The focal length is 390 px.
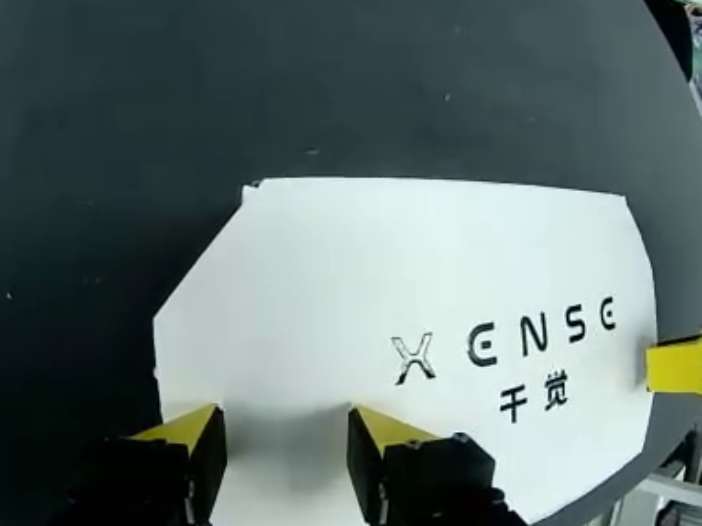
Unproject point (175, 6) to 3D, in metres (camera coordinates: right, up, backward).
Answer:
(-0.086, 0.137, -0.155)

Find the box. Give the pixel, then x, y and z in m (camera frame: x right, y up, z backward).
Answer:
(433, 314), at (0.027, -0.016, -0.122)

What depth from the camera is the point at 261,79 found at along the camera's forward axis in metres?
0.162

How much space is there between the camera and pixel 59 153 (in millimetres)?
130

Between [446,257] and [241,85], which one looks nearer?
[446,257]

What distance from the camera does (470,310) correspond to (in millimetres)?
126

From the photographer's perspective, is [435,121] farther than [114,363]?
Yes

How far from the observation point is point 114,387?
0.409 feet

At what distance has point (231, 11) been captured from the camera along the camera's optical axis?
164 mm

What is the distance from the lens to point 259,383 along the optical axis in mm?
103

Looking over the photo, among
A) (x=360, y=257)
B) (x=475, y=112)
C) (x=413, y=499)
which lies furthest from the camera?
(x=475, y=112)

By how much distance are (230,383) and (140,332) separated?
0.184ft

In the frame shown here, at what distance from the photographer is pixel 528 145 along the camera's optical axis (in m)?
0.204

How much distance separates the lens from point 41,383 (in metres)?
0.114

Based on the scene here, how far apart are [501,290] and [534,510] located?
103 mm

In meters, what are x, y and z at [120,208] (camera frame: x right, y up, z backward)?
(-0.093, 0.023, -0.136)

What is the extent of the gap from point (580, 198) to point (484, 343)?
85mm

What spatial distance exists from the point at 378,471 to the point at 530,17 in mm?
319
